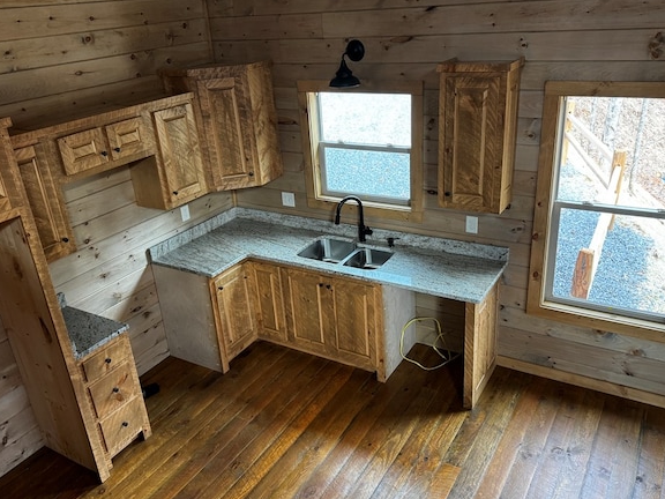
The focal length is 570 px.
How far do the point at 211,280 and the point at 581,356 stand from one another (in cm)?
235

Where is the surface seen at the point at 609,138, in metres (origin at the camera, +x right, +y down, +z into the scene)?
(1.45, -0.59, 3.01)

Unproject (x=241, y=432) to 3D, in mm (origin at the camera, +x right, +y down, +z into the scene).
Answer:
(-534, 1078, 3396)

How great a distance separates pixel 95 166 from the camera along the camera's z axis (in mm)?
3050

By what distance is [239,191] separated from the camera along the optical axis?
4.46 metres

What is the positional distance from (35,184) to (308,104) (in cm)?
179

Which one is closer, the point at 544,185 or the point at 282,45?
the point at 544,185

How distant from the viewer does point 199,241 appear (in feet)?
13.6

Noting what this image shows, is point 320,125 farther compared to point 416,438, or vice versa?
point 320,125

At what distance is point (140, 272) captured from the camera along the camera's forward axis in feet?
12.6

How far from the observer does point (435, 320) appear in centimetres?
395

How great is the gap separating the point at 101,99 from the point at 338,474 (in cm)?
251

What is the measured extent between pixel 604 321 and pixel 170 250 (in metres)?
2.81

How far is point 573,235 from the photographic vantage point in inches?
130

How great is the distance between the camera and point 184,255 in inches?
155

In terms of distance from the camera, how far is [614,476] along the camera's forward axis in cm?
292

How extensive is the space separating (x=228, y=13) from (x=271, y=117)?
76cm

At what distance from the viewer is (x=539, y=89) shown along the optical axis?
10.0 feet

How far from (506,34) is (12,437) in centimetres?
350

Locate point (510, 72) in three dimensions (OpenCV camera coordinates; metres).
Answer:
(0.90, -0.90, 2.90)

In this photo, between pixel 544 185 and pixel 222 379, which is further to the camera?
pixel 222 379
